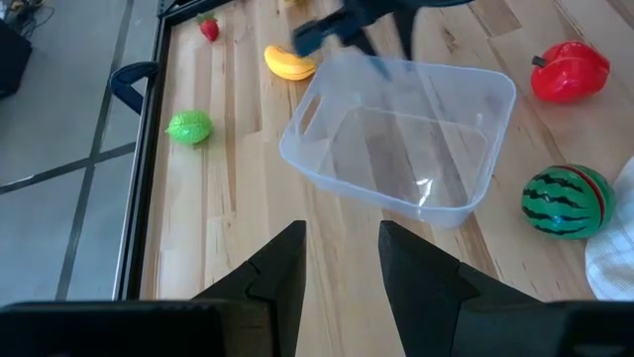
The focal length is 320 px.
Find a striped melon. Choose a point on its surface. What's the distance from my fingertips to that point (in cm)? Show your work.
Where the fingertips would meet: pixel (349, 237), depth ≈ 11.0 cm
Striped melon: pixel (567, 201), depth ≈ 25.0 cm
Ahead = object depth - fingertip depth = 25.0 - 11.0 = 14.0 cm
Right of the fingertips ≈ 18.5 cm
Down from the fingertips ≈ -0.3 cm
Distance = sqrt(ahead^2 + right^2 + down^2) = sqrt(14.0^2 + 18.5^2 + (-0.3)^2) = 23.2 cm
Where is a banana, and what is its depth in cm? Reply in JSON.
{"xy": [289, 64], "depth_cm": 45.8}
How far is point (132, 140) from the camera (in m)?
1.99
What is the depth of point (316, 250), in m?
0.34
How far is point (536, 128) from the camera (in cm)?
32.7
